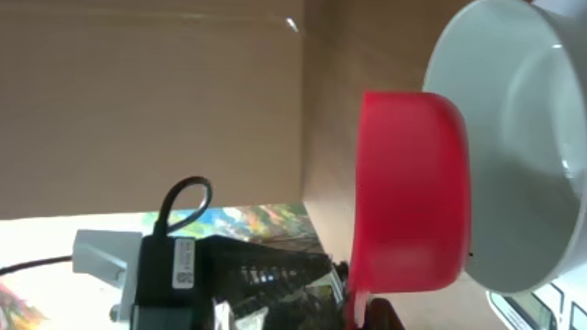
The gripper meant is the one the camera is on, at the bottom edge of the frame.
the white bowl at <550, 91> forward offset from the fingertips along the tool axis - 13.8 cm
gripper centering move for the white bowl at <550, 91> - right: 8.7 cm and up: 0.5 cm
